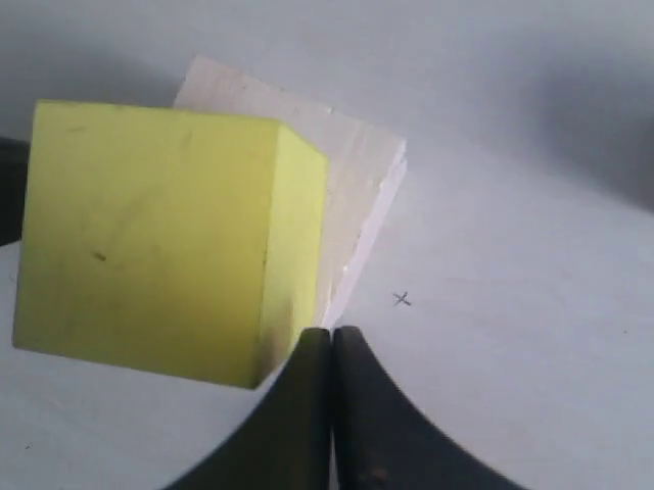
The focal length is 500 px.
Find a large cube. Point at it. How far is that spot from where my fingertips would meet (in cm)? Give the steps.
Where the fingertips would meet: pixel (331, 366), depth ≈ 12.0 cm
Large cube: pixel (174, 222), depth ≈ 11.4 cm
Forward = object depth − fingertip depth = 11.4 − 12.0 = -0.6 cm
Right of the fingertips ≈ -3.6 cm
Down from the fingertips ≈ -3.4 cm
Total distance = √(forward² + right² + down²) = √((-0.6)² + (-3.6)² + (-3.4)²) = 5.0 cm
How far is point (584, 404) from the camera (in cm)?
22.5
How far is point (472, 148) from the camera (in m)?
0.237
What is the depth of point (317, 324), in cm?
16.4
